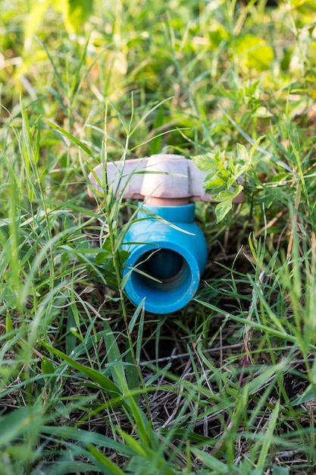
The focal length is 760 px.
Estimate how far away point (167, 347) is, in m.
0.403
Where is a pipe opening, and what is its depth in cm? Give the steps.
Pixel: (161, 270)
Edges: (132, 274), (188, 267)
Size in pixels = √((188 - 132)² + (274 - 267)²) = 56 px
Physical size ≈ 3.0 cm
Distance from the camera = focal length · physical size / size in pixels = 760 · 3.0 / 56 = 40.7 cm
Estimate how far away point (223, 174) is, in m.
0.379
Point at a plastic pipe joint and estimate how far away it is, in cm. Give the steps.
Pixel: (160, 228)
Edges: (152, 155), (170, 312)
Size in pixels = √((170 - 152)² + (312 - 155)²) = 158 px
Physical size ≈ 8.0 cm
Distance from the camera = focal length · physical size / size in pixels = 760 · 8.0 / 158 = 38.5 cm
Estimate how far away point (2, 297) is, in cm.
34.3
